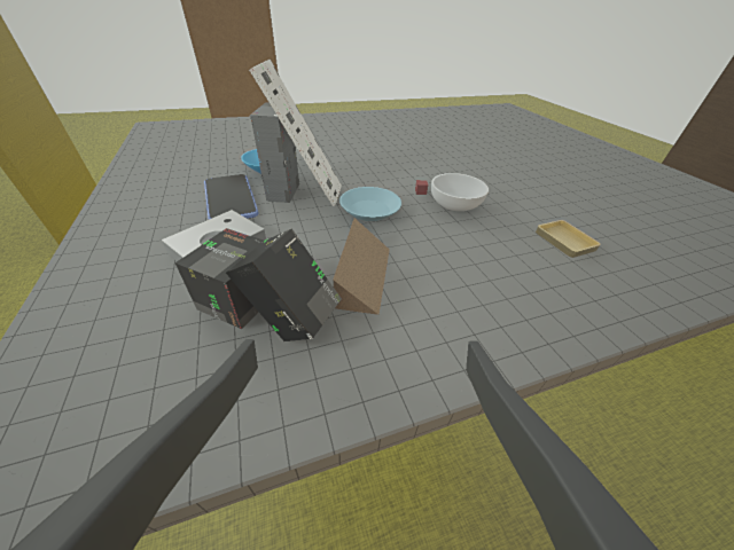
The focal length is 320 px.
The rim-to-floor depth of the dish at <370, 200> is 1.5 cm.
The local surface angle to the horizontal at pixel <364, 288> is 41 deg.
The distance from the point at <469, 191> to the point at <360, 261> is 27.0 cm.
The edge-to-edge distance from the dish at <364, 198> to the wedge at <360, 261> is 4.5 cm.
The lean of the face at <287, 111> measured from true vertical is 28 deg.
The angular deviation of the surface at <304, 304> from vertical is 36 deg.
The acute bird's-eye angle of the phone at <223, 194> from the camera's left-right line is 67 deg.
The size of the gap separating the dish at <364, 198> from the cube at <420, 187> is 5.4 cm.
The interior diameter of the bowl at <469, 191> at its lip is 8.1 cm.
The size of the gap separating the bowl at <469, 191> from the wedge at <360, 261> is 12.6 cm.
